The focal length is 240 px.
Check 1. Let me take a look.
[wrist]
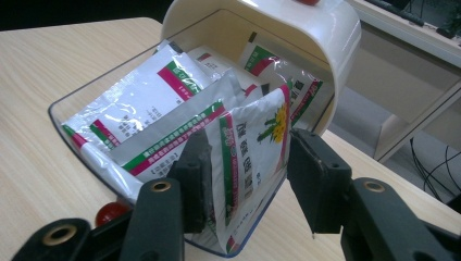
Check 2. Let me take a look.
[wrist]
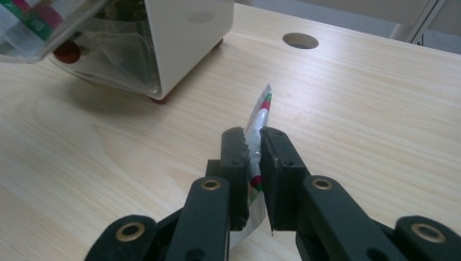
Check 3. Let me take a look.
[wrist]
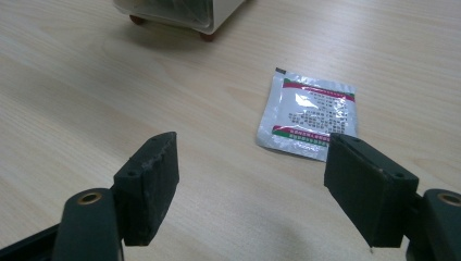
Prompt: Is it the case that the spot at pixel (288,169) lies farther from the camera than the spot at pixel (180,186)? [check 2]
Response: no

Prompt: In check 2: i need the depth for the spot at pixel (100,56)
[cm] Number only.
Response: 17.7

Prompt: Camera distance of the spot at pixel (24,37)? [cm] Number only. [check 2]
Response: 9.7

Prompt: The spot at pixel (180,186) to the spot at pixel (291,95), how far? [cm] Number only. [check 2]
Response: 14.3

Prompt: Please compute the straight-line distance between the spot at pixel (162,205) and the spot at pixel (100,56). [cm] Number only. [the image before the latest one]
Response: 12.0

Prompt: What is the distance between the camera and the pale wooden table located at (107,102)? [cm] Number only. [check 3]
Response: 19.3

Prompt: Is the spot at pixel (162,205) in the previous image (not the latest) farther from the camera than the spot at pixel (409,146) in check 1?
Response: no

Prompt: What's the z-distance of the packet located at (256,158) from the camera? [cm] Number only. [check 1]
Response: 9.3

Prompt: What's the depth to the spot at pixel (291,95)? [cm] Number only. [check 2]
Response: 23.7

